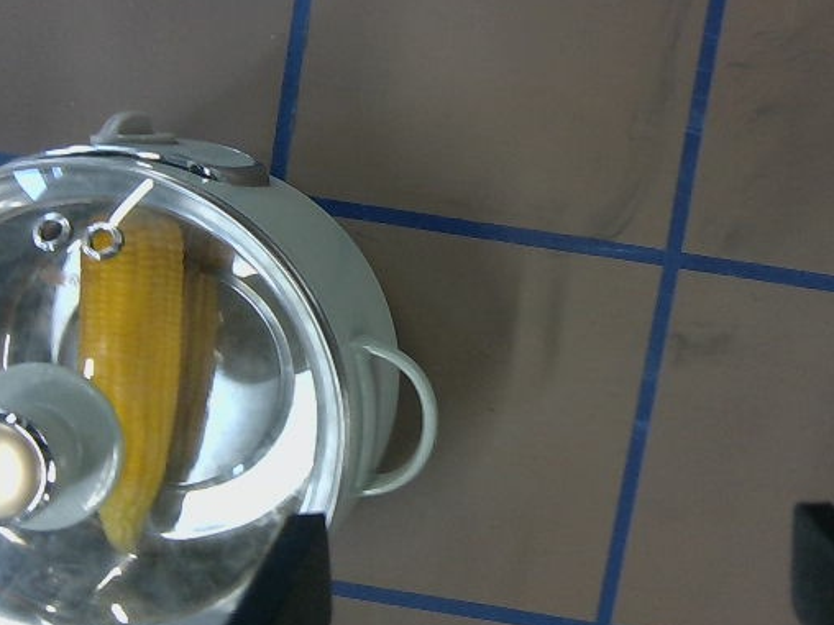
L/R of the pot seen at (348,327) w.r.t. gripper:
left
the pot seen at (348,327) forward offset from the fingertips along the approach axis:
20 cm
